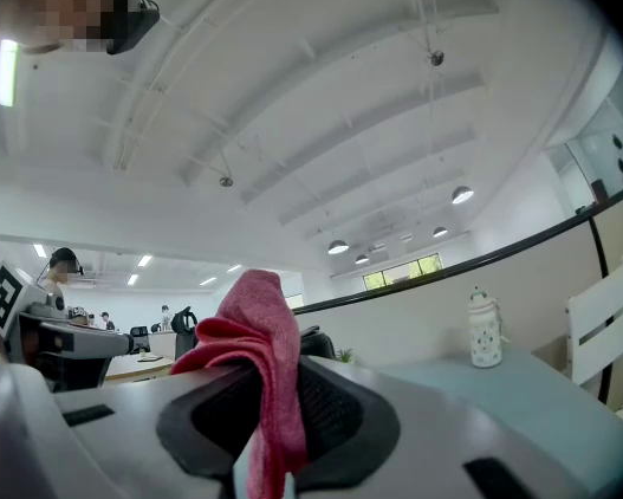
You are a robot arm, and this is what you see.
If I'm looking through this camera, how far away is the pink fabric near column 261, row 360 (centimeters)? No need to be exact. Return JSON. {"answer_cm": 8}
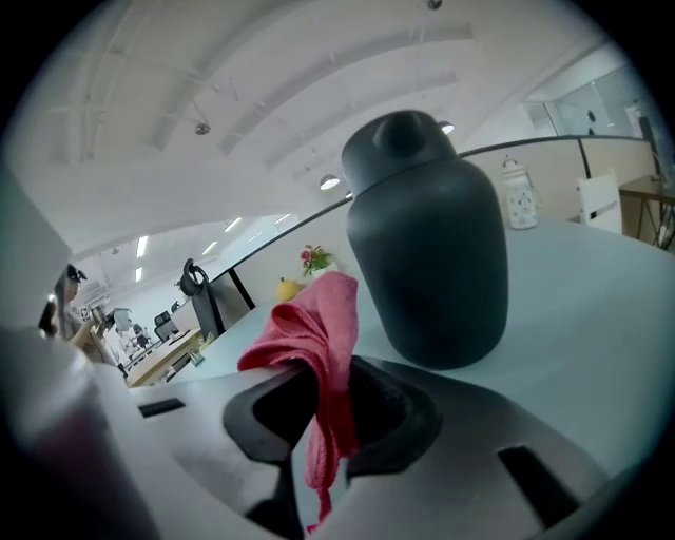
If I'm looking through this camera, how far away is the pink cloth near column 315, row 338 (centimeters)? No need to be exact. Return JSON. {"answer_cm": 10}
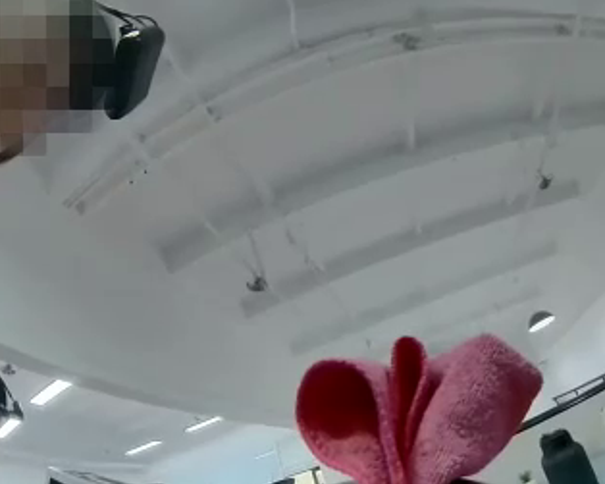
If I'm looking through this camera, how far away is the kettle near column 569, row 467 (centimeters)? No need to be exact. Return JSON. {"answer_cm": 36}
